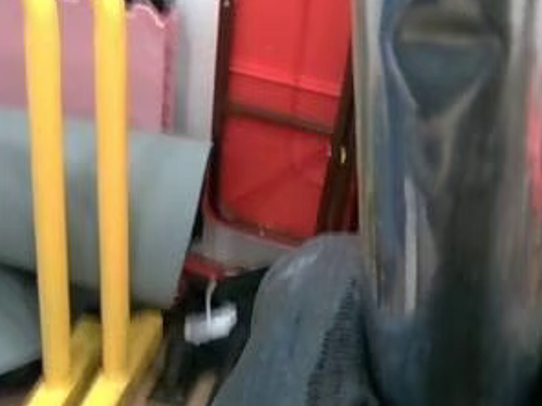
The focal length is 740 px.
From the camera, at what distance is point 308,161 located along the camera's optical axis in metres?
1.21

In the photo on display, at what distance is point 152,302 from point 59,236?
20.8 centimetres

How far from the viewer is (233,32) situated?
3.778 feet

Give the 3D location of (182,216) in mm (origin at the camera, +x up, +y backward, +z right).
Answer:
(-18, -1134, -130)

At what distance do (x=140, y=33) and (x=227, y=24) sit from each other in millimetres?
156

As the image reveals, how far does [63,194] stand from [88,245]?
113mm

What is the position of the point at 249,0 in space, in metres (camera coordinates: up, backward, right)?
(0.308, -1.118, -0.032)

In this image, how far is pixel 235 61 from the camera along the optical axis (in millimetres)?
1174

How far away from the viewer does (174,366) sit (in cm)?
127.1

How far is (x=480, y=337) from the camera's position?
0.209 ft

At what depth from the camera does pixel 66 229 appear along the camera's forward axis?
1.10 metres

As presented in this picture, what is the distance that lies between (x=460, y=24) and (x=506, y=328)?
1.11 inches

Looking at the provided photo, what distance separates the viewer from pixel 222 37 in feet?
3.76

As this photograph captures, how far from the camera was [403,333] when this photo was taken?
0.07 metres

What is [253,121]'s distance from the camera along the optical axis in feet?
3.98

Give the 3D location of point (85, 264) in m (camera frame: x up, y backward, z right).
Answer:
(-0.087, -1.136, -0.269)
